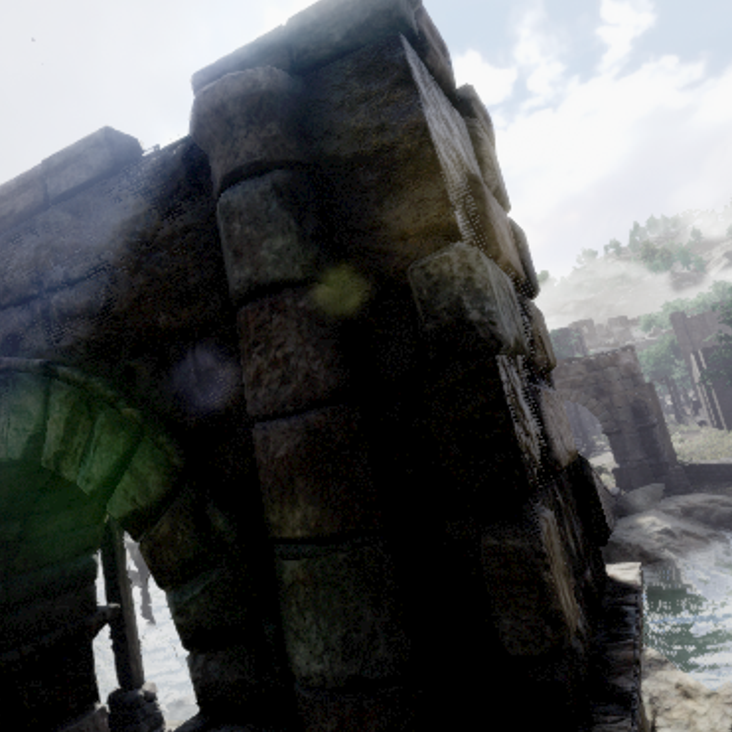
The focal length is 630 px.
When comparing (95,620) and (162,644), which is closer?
(95,620)

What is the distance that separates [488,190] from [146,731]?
9.10 meters

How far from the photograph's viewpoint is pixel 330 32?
11.0ft

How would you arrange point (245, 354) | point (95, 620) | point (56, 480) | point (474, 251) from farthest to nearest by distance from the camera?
point (95, 620)
point (56, 480)
point (245, 354)
point (474, 251)

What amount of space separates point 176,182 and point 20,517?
4.07m

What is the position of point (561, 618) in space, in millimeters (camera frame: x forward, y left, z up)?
(2948, -819, -1076)

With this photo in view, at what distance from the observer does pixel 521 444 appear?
120 inches

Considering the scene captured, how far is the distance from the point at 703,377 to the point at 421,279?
136ft

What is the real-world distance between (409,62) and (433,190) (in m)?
0.73

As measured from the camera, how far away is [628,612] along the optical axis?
427 centimetres

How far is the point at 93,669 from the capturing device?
716 cm

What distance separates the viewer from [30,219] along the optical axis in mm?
4314

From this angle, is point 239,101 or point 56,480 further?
point 56,480

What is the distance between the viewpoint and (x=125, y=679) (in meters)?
9.36

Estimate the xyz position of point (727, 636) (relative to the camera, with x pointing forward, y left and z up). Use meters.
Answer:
(18.52, -9.29, -6.98)

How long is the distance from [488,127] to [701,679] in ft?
49.4

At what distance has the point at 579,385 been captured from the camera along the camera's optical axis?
32532mm

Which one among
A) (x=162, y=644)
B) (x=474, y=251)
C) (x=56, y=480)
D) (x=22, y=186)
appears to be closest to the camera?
(x=474, y=251)

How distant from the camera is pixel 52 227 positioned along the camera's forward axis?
166 inches

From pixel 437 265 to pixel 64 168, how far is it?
2816 mm

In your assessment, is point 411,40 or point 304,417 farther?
point 411,40

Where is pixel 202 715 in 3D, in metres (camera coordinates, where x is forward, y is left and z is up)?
(3.66, 0.96, -1.99)

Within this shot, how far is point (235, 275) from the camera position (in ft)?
10.8
